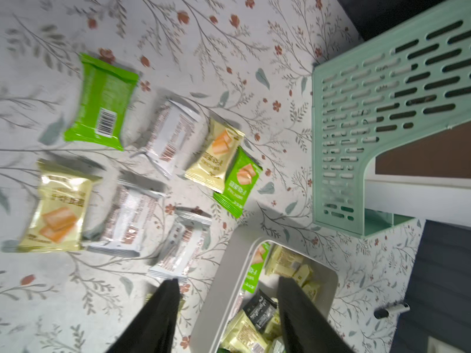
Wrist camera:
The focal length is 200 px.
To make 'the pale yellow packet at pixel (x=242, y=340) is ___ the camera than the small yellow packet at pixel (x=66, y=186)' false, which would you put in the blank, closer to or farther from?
closer to
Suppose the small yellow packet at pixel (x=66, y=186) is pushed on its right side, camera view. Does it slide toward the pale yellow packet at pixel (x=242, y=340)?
no
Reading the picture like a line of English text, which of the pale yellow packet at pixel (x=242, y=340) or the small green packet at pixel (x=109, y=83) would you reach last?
the pale yellow packet
